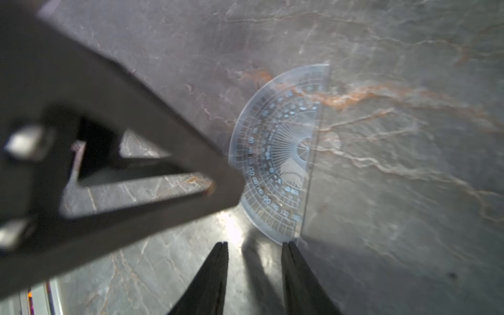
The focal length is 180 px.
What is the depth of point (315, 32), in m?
0.12
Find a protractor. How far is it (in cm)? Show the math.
Pixel: (273, 132)
Edges: (258, 228), (286, 72)
Apparent size = √((286 - 258)² + (228 - 72)²) = 158 px
Physical size ≈ 9.7 cm
Depth = focal length × physical size / apparent size = 180 × 9.7 / 158 = 11.1 cm
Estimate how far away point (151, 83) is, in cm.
17.3
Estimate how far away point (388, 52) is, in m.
0.10
